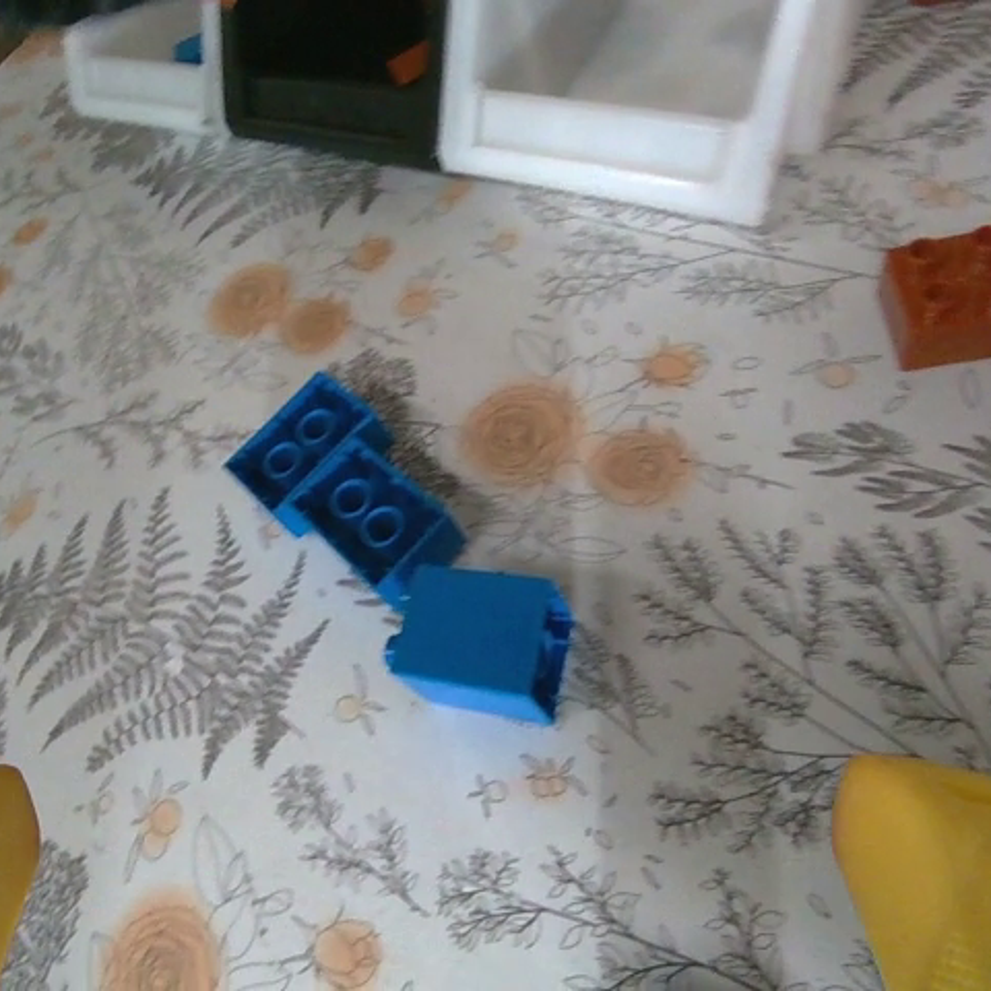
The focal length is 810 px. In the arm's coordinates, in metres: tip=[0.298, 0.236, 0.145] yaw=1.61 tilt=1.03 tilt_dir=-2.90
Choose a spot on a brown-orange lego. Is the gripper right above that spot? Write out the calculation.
Brown-orange lego: pixel (958, 294)
Spot straight below the gripper: (604, 898)
Offset right in the picture ≈ 0.121 m
Offset up in the picture ≈ 0.140 m
Picture right, in the arm's axes = (cos(yaw), sin(yaw)) = (cos(1.61), sin(1.61)) = (-0.039, 0.999)
Picture up, in the arm's axes = (-sin(yaw), cos(yaw)) = (-0.999, -0.039)
Move = offset right · picture right + offset up · picture up = 0.121 · (-0.039, 0.999) + 0.140 · (-0.999, -0.039) = (-0.145, 0.115) m
Target = tip + move = (0.298, 0.236) + (-0.145, 0.115) = (0.153, 0.351) m
Distance to move = √((-0.145)² + 0.115²) = 0.185 m
Lined up (within 0.02 m)? 0.185 ≥ 0.02, so no
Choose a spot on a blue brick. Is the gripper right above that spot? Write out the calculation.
Blue brick: pixel (482, 645)
Spot straight below the gripper: (604, 898)
Offset right in the picture ≈ -0.019 m
Offset up in the picture ≈ 0.057 m
Picture right, in the arm's axes = (cos(yaw), sin(yaw)) = (cos(1.61), sin(1.61)) = (-0.039, 0.999)
Picture up, in the arm's axes = (-sin(yaw), cos(yaw)) = (-0.999, -0.039)
Move = offset right · picture right + offset up · picture up = -0.019 · (-0.039, 0.999) + 0.057 · (-0.999, -0.039) = (-0.056, -0.021) m
Target = tip + move = (0.298, 0.236) + (-0.056, -0.021) = (0.242, 0.215) m
Distance to move = √((-0.056)² + (-0.021)²) = 0.060 m
Lined up (within 0.02 m)? 0.060 ≥ 0.02, so no
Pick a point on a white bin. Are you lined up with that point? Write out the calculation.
White bin: pixel (696, 98)
Spot straight below the gripper: (604, 898)
Offset right in the picture ≈ 0.076 m
Offset up in the picture ≈ 0.275 m
Picture right, in the arm's axes = (cos(yaw), sin(yaw)) = (cos(1.61), sin(1.61)) = (-0.039, 0.999)
Picture up, in the arm's axes = (-sin(yaw), cos(yaw)) = (-0.999, -0.039)
Move = offset right · picture right + offset up · picture up = 0.076 · (-0.039, 0.999) + 0.275 · (-0.999, -0.039) = (-0.278, 0.065) m
Target = tip + move = (0.298, 0.236) + (-0.278, 0.065) = (0.020, 0.301) m
Distance to move = √((-0.278)² + 0.065²) = 0.285 m
Lined up (within 0.02 m)? 0.285 ≥ 0.02, so no
